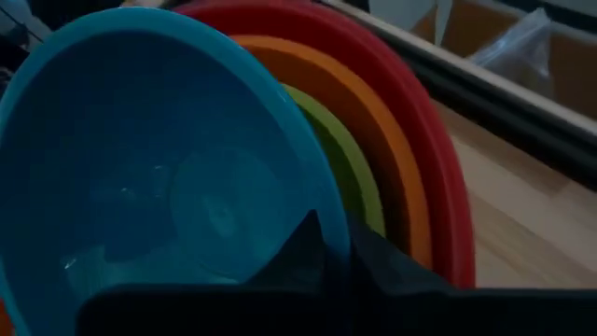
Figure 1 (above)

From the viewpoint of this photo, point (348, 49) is 13.9 cm away.
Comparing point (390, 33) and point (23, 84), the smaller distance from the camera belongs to point (23, 84).
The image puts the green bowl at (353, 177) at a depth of 13.1 cm.
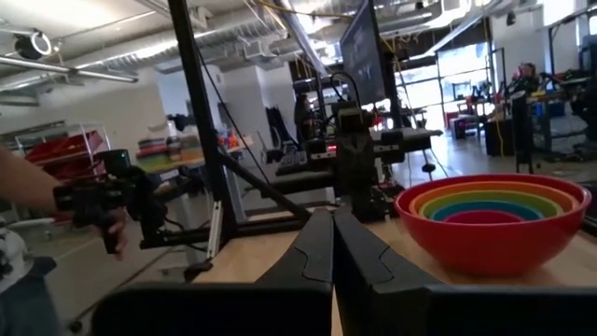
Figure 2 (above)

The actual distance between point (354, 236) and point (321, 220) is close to 1.5 cm.
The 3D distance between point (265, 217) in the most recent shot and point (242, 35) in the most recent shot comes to 335.8 cm.
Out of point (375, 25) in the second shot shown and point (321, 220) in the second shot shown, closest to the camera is point (321, 220) in the second shot shown.
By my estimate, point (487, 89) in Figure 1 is 20.2 cm from the camera.
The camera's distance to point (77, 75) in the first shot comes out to 11.4 cm.
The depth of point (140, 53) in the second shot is 358.6 cm.
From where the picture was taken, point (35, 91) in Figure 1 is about 11.3 cm away.
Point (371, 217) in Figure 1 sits 12.3 cm from the camera.
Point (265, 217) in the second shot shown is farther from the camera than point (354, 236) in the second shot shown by 80.1 cm.
